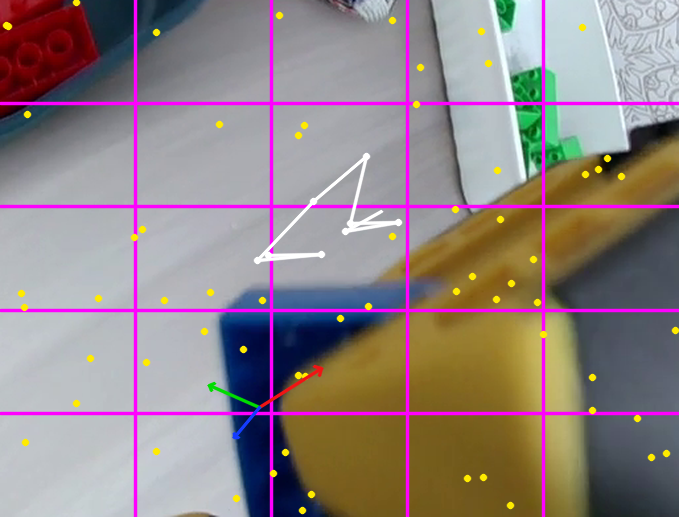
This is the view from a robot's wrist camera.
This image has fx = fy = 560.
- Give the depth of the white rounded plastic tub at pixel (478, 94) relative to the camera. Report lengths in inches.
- The camera depth at the white rounded plastic tub at pixel (478, 94) is 13.1 in.
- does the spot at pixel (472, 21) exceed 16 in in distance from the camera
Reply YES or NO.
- NO
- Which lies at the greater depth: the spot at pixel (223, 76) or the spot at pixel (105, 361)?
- In terms of distance to the camera, between the spot at pixel (223, 76) and the spot at pixel (105, 361) the larger belongs to the spot at pixel (223, 76).
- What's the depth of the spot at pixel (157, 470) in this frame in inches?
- The spot at pixel (157, 470) is at a depth of 9.8 in.
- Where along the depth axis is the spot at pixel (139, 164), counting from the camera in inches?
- The estimated depth of the spot at pixel (139, 164) from the camera is 10.1 in.
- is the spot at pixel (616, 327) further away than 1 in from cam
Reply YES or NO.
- YES
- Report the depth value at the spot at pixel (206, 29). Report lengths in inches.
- From where the picture was taken, the spot at pixel (206, 29) is about 11.1 in away.
